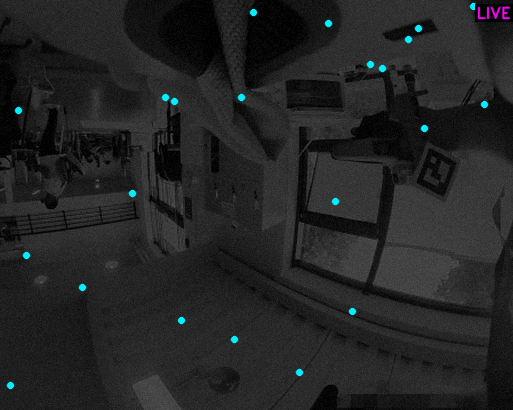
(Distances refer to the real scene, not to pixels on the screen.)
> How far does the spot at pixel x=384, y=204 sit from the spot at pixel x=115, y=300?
Around 3.06 m.
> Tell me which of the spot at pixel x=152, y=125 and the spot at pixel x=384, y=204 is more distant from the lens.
The spot at pixel x=152, y=125.
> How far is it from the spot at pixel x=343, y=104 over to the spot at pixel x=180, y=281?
Around 2.63 m.
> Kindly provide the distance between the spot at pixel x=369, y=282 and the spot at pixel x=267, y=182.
Around 1.52 m.
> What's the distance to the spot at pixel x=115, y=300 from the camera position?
Around 1.59 m.
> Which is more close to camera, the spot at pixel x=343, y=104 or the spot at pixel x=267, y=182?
The spot at pixel x=343, y=104.
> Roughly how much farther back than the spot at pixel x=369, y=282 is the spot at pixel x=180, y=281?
Around 0.55 m.
